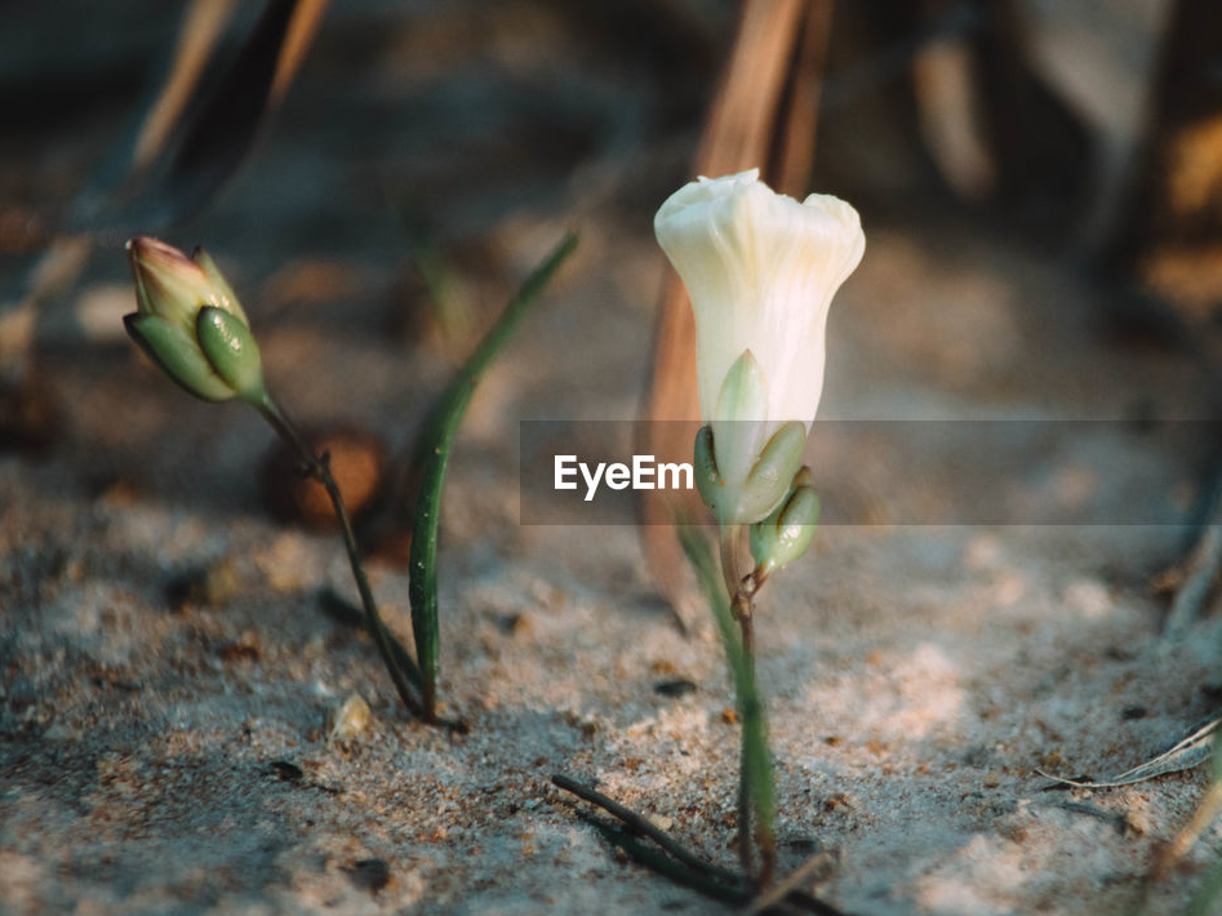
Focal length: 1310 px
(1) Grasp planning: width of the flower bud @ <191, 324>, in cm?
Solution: 0.9 centimetres.
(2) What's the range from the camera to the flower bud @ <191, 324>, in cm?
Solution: 11.2 centimetres.
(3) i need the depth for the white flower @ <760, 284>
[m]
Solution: 0.107 metres.
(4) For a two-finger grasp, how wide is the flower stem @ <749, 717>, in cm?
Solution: 0.2 centimetres.
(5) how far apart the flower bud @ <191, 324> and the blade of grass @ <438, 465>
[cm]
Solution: 2.4 centimetres.
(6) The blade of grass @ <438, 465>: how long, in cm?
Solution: 4.6 centimetres.
